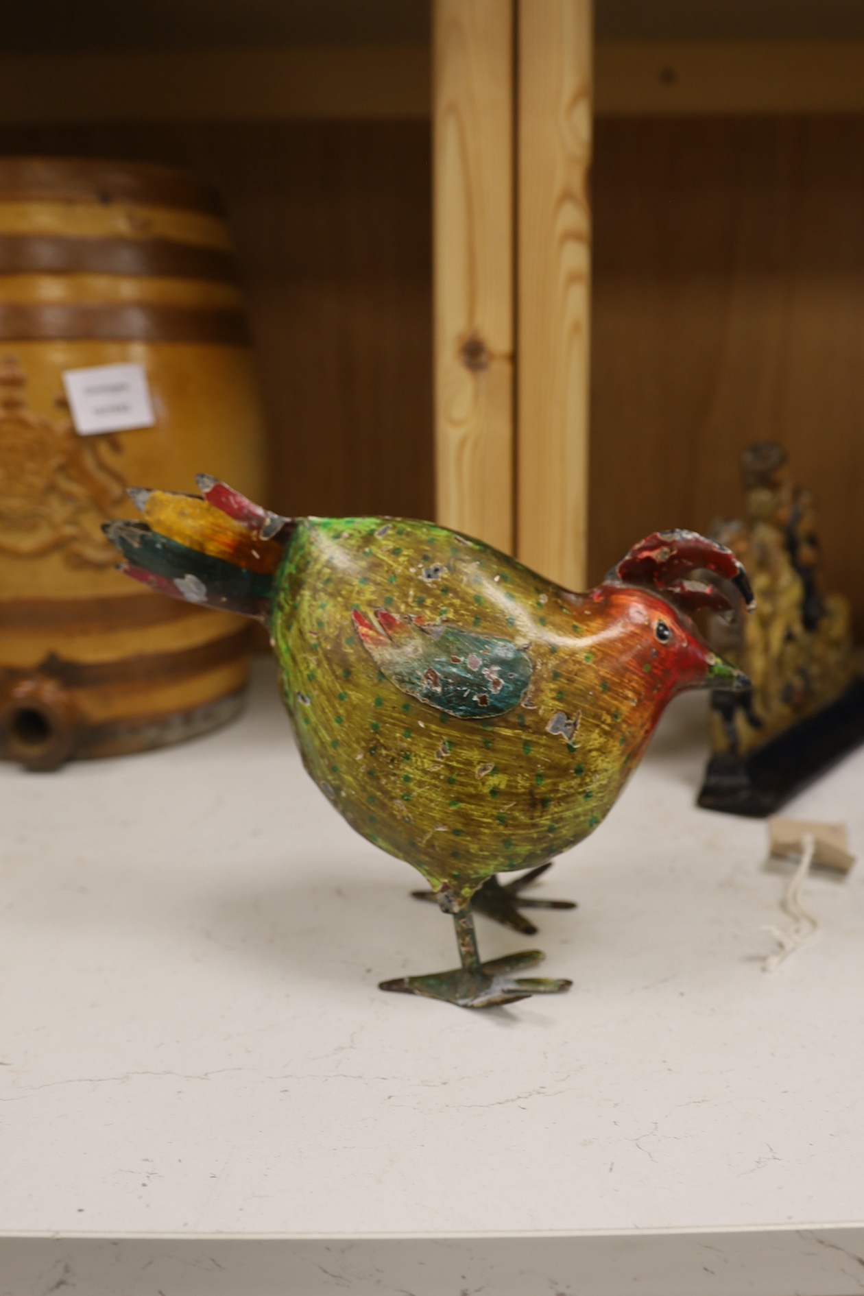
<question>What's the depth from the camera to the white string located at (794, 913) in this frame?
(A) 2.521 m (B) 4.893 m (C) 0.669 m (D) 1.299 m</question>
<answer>C</answer>
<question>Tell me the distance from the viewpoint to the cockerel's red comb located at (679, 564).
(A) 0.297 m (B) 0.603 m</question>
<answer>B</answer>
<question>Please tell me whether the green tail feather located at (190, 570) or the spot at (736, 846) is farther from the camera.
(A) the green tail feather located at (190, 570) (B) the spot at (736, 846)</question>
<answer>B</answer>
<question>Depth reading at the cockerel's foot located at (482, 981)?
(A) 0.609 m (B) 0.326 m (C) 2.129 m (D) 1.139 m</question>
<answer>A</answer>
